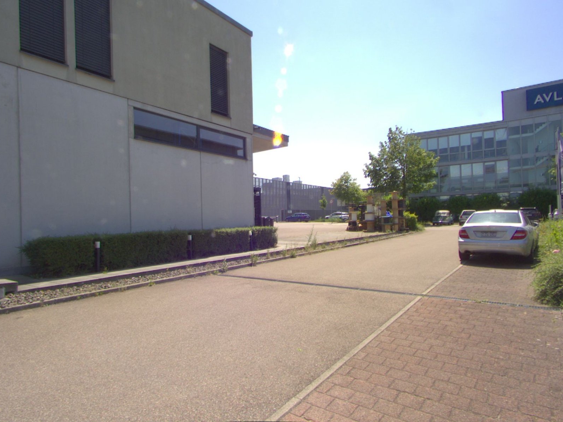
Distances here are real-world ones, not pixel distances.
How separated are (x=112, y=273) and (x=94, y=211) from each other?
2.37m

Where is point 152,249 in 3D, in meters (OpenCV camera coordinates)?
(-3.63, 1.05, 9.49)

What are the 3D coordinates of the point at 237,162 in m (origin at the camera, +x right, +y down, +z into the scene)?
(-1.87, -1.95, 14.37)

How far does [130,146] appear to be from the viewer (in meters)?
10.3

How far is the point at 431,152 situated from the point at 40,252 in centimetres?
3820

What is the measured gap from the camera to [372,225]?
2663 centimetres

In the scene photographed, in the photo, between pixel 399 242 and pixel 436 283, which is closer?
pixel 436 283

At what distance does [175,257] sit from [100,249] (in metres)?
2.41

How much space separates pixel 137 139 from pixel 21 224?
3.99m

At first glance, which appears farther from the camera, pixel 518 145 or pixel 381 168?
pixel 518 145

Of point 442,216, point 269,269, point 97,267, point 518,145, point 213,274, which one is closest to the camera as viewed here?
point 97,267

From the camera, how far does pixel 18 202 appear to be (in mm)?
7889

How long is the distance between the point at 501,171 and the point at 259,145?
120 ft

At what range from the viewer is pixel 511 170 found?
41.7 m

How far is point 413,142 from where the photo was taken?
39793 millimetres

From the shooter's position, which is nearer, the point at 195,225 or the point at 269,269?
the point at 269,269

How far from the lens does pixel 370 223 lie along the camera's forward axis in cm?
2663

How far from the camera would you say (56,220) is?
857 centimetres

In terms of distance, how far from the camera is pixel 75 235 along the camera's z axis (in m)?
8.90

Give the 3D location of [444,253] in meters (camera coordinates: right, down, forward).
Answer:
(5.88, 1.49, 12.90)

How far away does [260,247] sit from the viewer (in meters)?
13.7

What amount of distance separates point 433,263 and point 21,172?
1119cm

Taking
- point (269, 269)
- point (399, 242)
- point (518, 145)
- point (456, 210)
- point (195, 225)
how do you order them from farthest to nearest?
point (518, 145) > point (456, 210) > point (399, 242) > point (195, 225) > point (269, 269)
